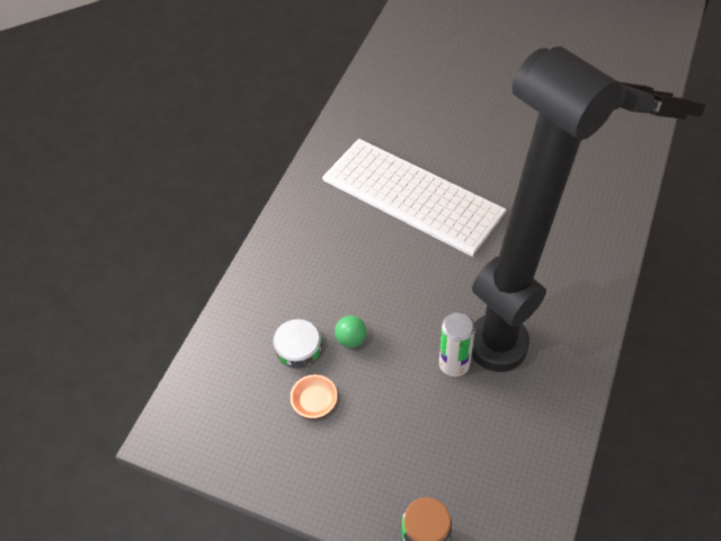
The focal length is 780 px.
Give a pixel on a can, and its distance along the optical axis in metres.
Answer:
(297, 343), 1.375 metres

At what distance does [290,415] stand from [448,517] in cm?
34.9

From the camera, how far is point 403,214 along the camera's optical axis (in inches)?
61.24

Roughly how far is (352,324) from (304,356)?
10.0 centimetres

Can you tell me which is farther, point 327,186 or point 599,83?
point 327,186

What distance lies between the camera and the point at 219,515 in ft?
6.739

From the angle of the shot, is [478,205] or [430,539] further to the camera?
[478,205]

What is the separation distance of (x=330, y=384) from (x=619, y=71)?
3.310ft

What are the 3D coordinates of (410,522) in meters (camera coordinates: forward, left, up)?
(1.108, -0.071, -0.355)

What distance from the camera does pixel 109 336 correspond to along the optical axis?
2.383m

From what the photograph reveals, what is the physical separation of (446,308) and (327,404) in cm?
28.7

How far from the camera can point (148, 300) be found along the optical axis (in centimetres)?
245.2

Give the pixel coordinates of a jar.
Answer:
(426, 521)

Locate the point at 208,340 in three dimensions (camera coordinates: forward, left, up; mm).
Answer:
(1426, 275, -128)

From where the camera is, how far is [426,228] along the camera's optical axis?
1534 mm

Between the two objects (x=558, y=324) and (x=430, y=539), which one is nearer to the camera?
(x=430, y=539)

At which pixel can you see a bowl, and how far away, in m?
(313, 396), 1.349 m

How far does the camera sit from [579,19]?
189.3 centimetres

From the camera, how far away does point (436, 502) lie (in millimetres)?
1122

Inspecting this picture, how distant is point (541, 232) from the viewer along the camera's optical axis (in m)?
1.095
